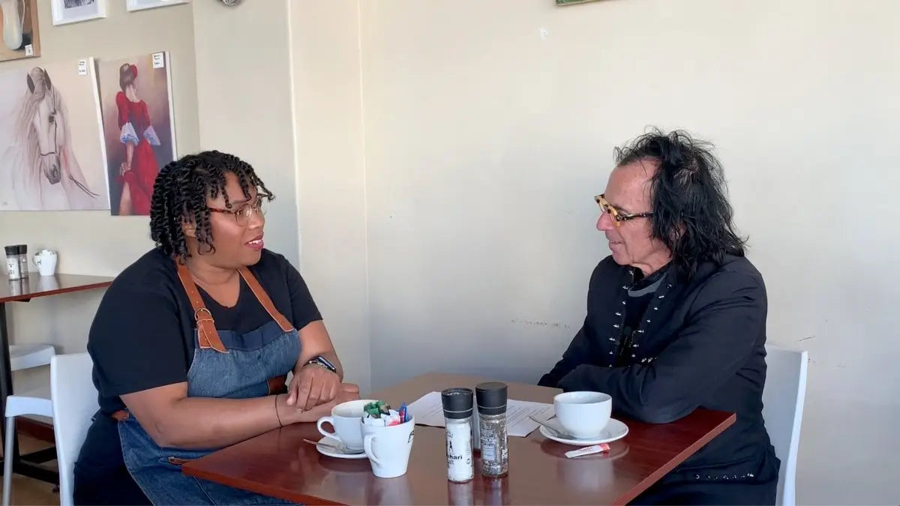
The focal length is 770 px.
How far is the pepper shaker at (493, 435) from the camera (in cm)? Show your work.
Endpoints: (491, 382), (492, 477)
Physical size: about 15.5 cm
Apparent size = sqrt((492 - 491)^2 + (477 - 382)^2) = 95 px
Depth = focal length * physical size / apparent size = 770 * 15.5 / 95 = 125.6 cm
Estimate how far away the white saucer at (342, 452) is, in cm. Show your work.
Endpoints: (317, 441), (364, 458)
Physical size: about 9.2 cm
Apparent size = sqrt((364 - 317)^2 + (458 - 441)^2) = 50 px
Depth = focal length * physical size / apparent size = 770 * 9.2 / 50 = 141.7 cm
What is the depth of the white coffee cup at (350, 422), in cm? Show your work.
Endpoints: (318, 430), (375, 400)
Physical size: about 11.8 cm
Apparent size = sqrt((375 - 318)^2 + (430 - 400)^2) = 64 px
Depth = focal length * physical size / apparent size = 770 * 11.8 / 64 = 142.0 cm
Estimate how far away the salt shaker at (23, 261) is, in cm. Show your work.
Endpoints: (22, 244), (24, 277)
Physical size: about 15.8 cm
Apparent size = sqrt((24 - 22)^2 + (277 - 244)^2) = 33 px
Depth = focal length * physical size / apparent size = 770 * 15.8 / 33 = 368.7 cm
